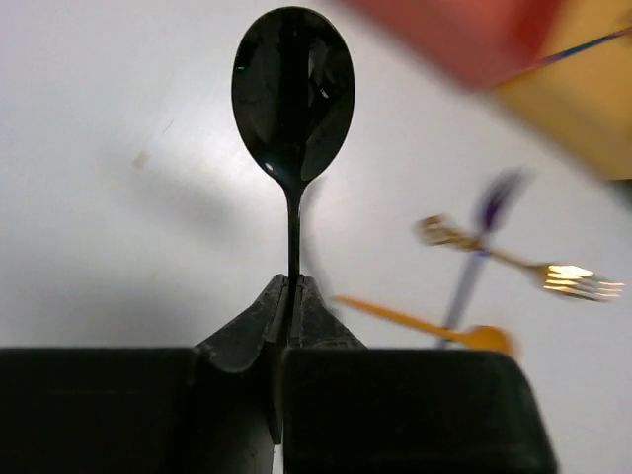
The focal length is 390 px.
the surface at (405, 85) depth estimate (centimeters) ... 32.6
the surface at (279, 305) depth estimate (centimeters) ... 10.9
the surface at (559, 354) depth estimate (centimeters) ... 39.3
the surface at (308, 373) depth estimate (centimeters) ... 3.3
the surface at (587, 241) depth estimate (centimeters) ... 39.8
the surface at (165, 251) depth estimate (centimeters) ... 27.4
